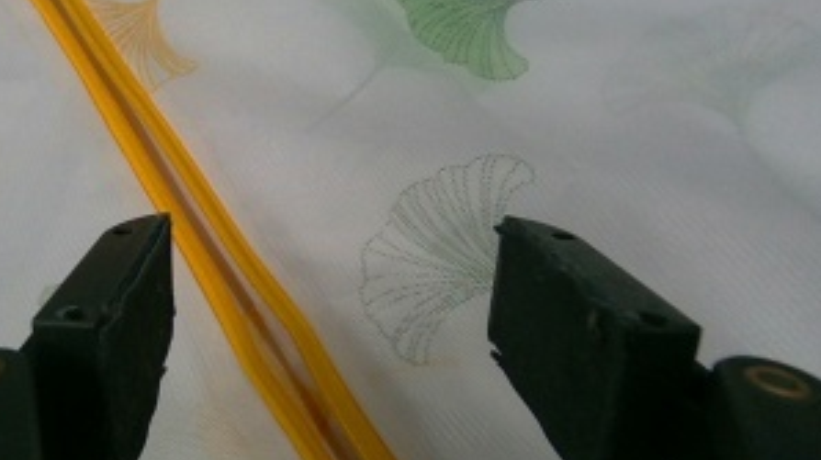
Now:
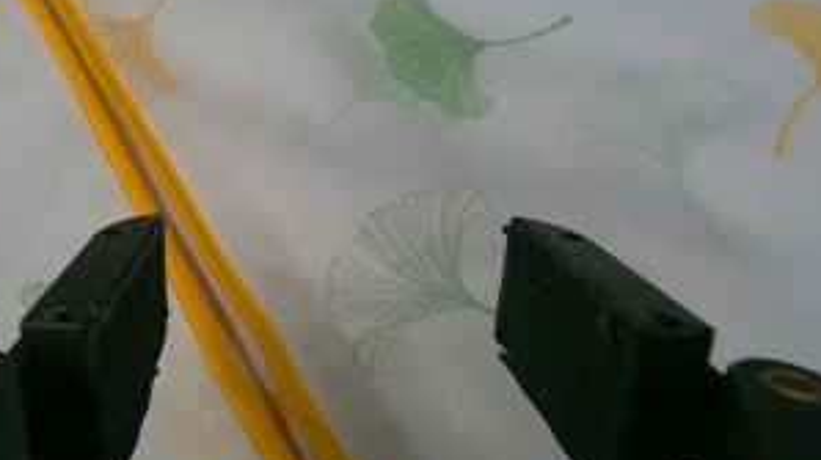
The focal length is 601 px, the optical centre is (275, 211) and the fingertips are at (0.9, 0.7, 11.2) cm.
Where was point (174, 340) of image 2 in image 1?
[202, 337]
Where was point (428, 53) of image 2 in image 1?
[454, 14]
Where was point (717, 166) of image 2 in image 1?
[785, 115]
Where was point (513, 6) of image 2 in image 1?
out of view
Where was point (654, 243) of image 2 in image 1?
[717, 204]
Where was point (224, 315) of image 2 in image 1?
[253, 309]
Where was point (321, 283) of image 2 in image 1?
[354, 269]
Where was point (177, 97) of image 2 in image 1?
[189, 80]
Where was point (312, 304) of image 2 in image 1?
[346, 292]
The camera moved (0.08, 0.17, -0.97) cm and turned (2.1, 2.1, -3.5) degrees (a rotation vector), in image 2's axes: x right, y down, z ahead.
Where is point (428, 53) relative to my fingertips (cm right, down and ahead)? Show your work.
Same point in image 1: (454, 14)
Lens distortion: small
Corrected for the turn = (454, 14) rotated by (-2.1, -2.1, 3.5) degrees = (439, 50)
Disparity in x = 439 - 428 = 11 px
Pixels from centre = 439 - 275 = 164 px
Depth = (focal length * move right - pixels from centre * move ahead) / disparity = (601 * 0.08 - 164 * (-0.97)) / 11 = (48.08 - (-159.08)) / 11 = 207.16 / 11 = 18.8 cm
Right of the camera = (x - centre x) * depth / focal length = (428 - 275) * 18.8 / 601 = 4.8 cm
Down from the camera = (y - centre y) * depth / focal length = (53 - 211) * 18.8 / 601 = -4.9 cm
Offset = (right, down, depth) - fingertips = (4.8, -4.9, 18.8) - (0.9, 0.7, 11.2) = (3.9, -5.6, 7.6) cm
Between the fingers? no
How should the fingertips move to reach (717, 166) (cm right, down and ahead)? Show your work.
Same point in image 1: (785, 115)
Lens distortion: small
Corrected for the turn = (785, 115) rotated by (-2.1, -2.1, 3.5) degrees = (750, 169)
Disparity in x = 750 - 717 = 33 px
Pixels from centre = 750 - 275 = 475 px
Depth = (focal length * move right - pixels from centre * move ahead) / disparity = (601 * 0.08 - 475 * (-0.97)) / 33 = (48.08 - (-460.75)) / 33 = 508.83 / 33 = 15.4 cm
Right of the camera ~ 11.5 cm
Down from the camera ~ -1.2 cm
Offset = (right, down, depth) - fingertips = (11.5, -1.2, 15.4) - (0.9, 0.7, 11.2) = (10.6, -1.9, 4.2) cm
Between the fingers? no
